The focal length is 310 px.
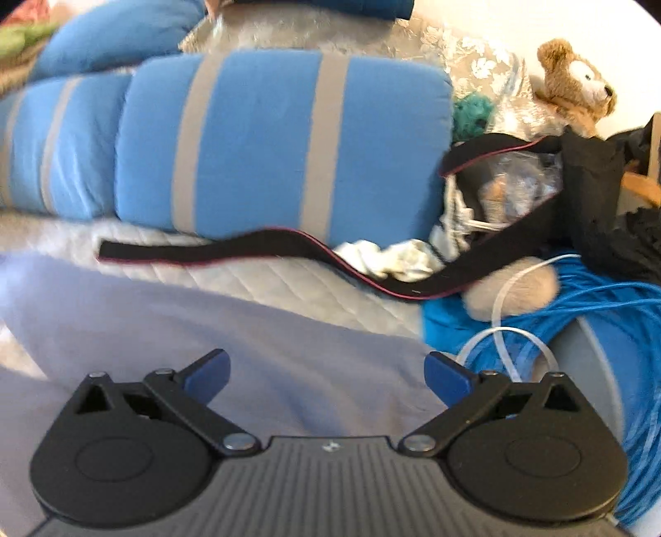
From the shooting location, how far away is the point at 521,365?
30.0cm

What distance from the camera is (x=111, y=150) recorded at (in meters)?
0.460

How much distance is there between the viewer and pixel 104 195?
0.479 m

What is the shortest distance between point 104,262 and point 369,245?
43.9 centimetres

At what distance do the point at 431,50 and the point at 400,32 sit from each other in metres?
0.067

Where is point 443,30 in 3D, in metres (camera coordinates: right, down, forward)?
(0.219, -0.474, 0.409)

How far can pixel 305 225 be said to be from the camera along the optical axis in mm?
462

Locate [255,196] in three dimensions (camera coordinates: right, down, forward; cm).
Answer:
(-11.1, -12.8, 45.1)

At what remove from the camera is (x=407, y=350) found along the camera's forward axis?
31.1cm

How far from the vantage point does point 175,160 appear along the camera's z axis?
0.439 meters

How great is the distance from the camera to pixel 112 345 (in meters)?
0.297

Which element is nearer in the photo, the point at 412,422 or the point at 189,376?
the point at 189,376

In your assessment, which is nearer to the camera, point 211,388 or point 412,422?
point 211,388

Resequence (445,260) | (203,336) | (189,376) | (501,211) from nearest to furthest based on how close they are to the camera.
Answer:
(189,376) → (203,336) → (501,211) → (445,260)

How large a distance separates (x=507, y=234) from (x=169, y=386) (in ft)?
1.282

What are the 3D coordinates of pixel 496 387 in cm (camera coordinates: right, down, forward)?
(5.1, 3.2, 7.8)

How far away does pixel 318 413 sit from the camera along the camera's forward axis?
246 mm

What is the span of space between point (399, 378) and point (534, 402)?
22.3 centimetres

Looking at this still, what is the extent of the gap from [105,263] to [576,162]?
2.419ft

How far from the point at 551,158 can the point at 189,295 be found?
0.547 m

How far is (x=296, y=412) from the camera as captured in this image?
9.99 inches

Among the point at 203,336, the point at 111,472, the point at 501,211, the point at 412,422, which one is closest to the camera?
the point at 111,472

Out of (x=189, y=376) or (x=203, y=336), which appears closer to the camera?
(x=189, y=376)
